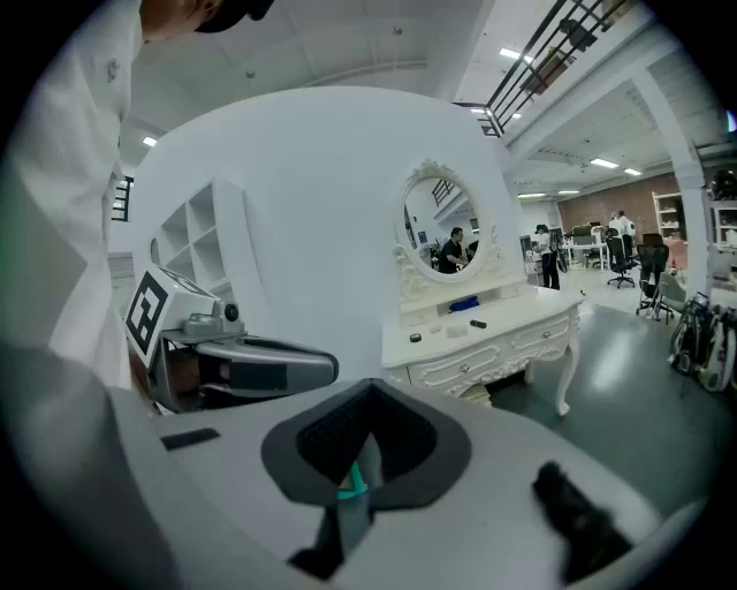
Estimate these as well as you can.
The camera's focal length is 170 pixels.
camera to the table seen at (494,335) distance pls
(in centimetres)
Answer: 56.5
What distance separates the spot at (426,277) from the spot at (402,356)? (in centimetres)
Answer: 50.6
Can you tell how far the spot at (255,172) is from the camera? (in centimetres)
Answer: 91.1
